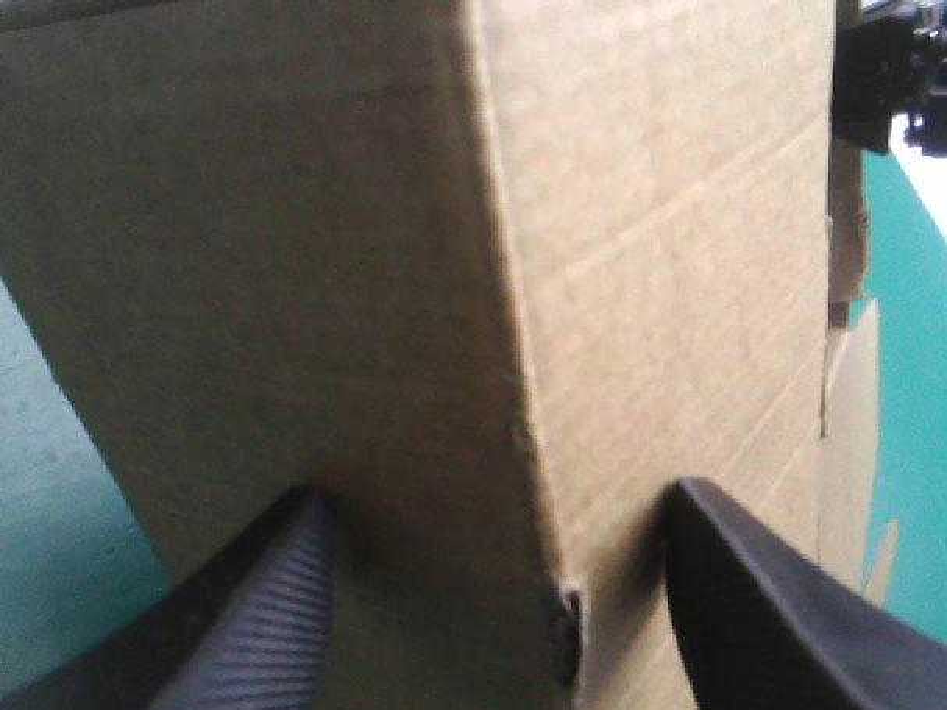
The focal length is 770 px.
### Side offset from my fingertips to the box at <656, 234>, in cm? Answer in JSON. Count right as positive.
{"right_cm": 2.1}

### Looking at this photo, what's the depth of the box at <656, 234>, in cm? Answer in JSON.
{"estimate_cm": 10.6}

